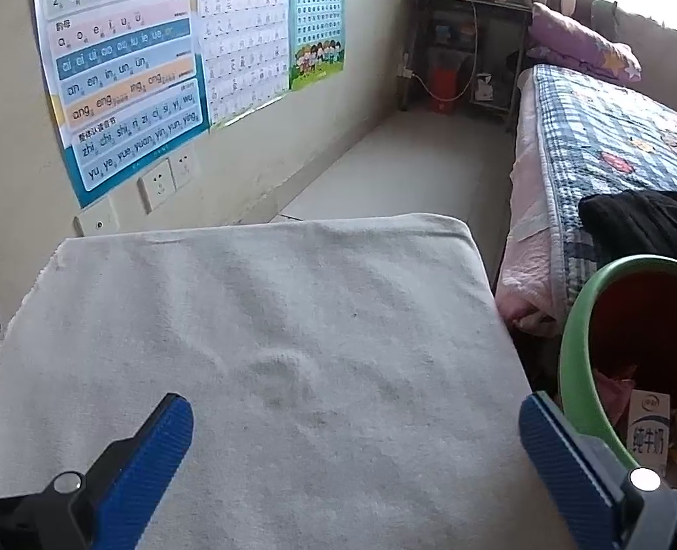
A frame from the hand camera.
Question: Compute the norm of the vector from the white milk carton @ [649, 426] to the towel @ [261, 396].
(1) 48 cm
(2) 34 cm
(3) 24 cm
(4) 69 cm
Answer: 2

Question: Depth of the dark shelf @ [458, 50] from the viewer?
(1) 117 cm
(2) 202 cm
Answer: 2

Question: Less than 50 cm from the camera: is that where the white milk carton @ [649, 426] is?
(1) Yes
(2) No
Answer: 1

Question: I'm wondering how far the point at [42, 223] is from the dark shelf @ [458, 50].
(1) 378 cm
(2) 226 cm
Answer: 2

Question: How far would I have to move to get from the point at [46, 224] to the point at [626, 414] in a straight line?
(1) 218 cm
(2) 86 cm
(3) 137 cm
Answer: 2

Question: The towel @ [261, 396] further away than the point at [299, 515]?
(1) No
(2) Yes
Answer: 2

